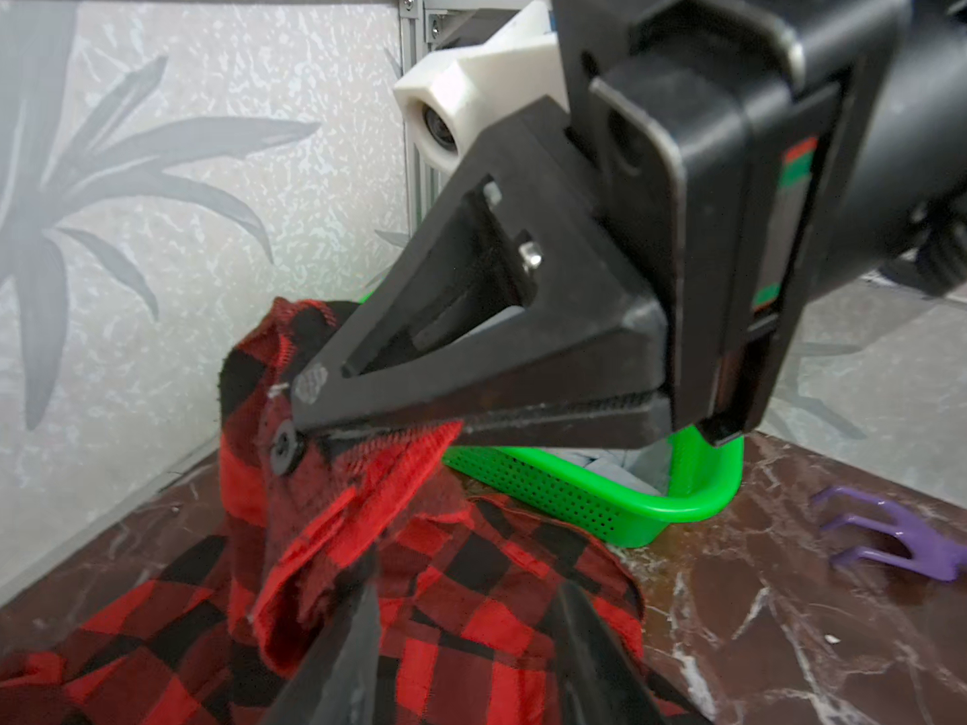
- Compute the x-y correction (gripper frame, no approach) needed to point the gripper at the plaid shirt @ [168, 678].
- 18.9 centimetres left; 21.6 centimetres down
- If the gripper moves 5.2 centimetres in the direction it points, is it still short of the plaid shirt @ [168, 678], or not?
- yep
